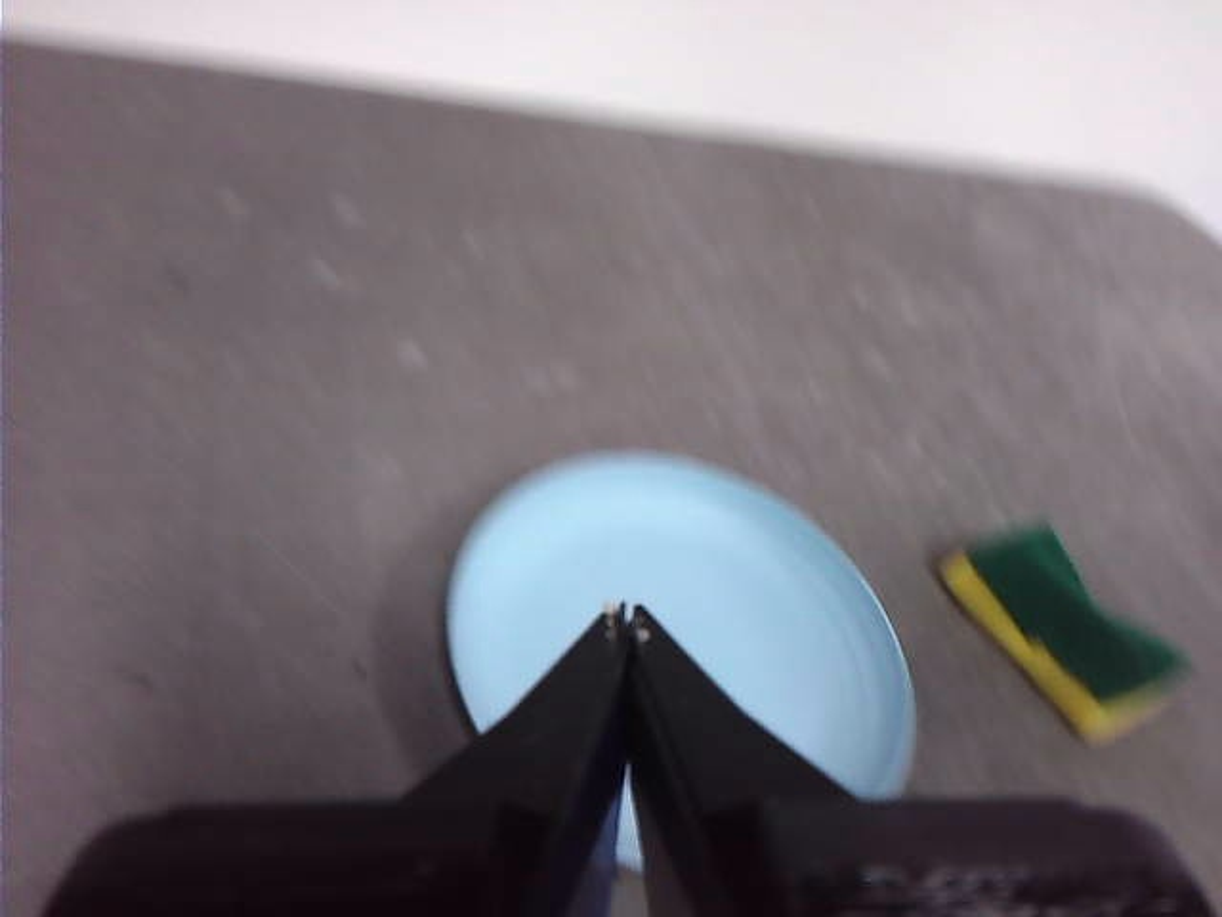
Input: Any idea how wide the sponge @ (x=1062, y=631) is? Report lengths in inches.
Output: About 2.1in
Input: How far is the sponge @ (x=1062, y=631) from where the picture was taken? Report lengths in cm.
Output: About 43.3cm
